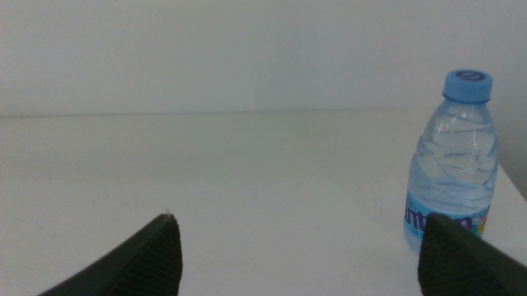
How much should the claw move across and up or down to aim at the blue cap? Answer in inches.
Right by 4.8 inches / up by 0.4 inches
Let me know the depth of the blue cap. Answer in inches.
10.6 inches
